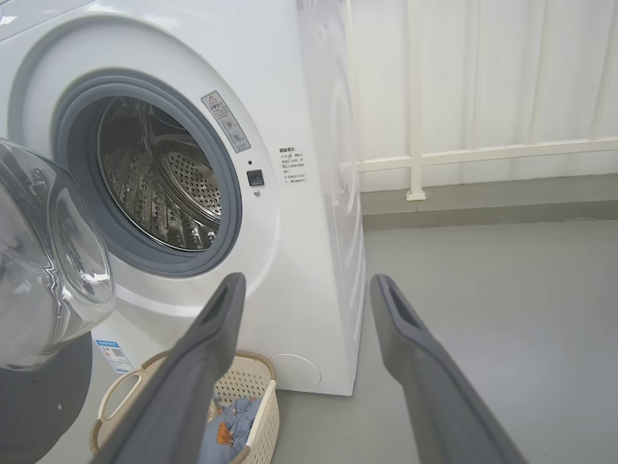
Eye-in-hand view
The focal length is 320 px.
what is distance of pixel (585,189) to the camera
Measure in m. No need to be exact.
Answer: ~1.15 meters.
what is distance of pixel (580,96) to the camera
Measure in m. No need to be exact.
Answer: ~1.09 meters.
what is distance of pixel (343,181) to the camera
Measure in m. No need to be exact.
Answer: ~0.57 meters.
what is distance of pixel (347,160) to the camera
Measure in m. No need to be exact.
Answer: ~0.65 meters.
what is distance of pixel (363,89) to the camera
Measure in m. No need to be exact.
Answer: ~1.25 meters.
